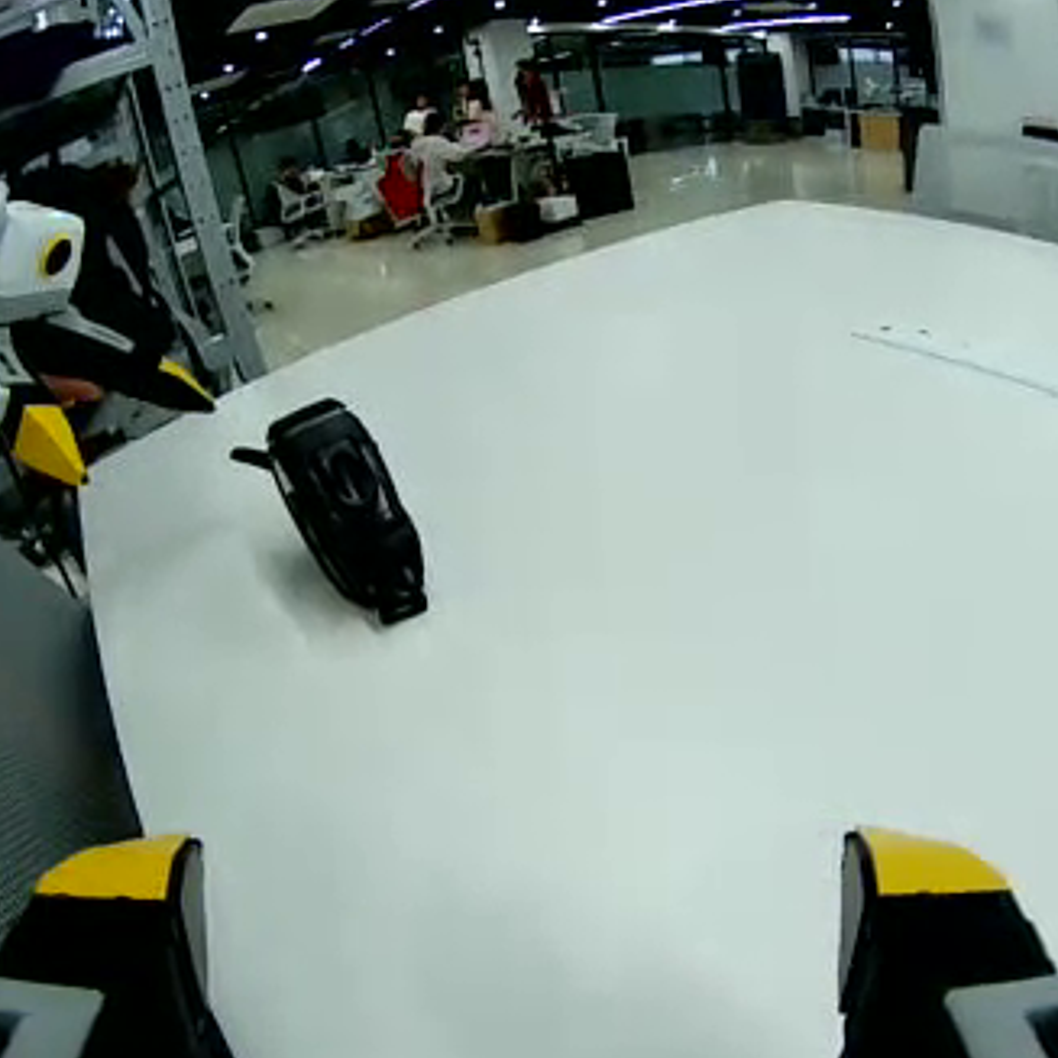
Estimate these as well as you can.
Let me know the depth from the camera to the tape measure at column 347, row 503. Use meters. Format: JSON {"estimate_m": 0.301}
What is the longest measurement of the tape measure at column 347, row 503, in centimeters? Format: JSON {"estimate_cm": 11.1}
